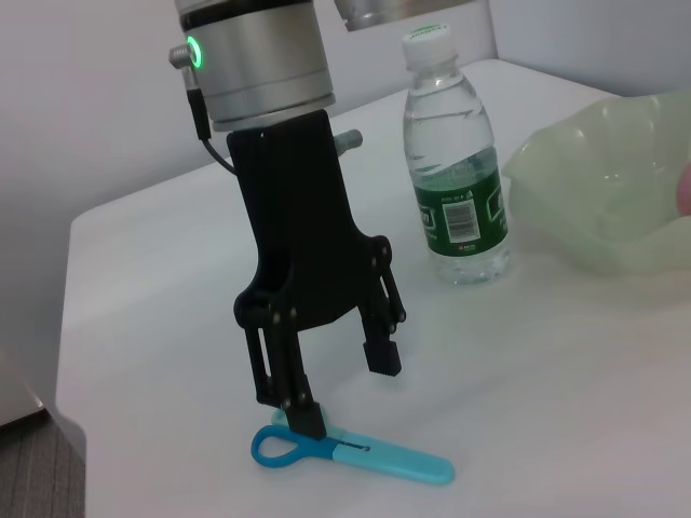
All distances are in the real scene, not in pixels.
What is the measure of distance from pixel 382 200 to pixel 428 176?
0.202 metres

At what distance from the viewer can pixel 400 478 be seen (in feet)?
1.150

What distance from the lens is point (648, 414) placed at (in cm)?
34.4

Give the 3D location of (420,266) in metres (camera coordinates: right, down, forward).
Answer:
(0.054, 0.004, 0.518)

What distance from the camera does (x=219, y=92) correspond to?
0.968ft

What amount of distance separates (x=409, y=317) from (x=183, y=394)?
168 mm

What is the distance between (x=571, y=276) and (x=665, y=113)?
0.171 meters

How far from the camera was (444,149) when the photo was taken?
1.378ft

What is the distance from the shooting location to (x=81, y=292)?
0.633 m

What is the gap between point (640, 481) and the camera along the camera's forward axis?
1.026 ft

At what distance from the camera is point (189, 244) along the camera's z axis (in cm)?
66.1

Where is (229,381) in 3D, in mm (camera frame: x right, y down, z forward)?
(-86, 85, 458)

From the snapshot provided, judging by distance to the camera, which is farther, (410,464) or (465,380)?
(465,380)

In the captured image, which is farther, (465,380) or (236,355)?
(236,355)

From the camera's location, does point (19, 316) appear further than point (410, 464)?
Yes

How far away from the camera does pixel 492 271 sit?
468 mm

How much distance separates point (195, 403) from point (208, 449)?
49mm

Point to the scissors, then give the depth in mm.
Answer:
(351, 459), 362 mm
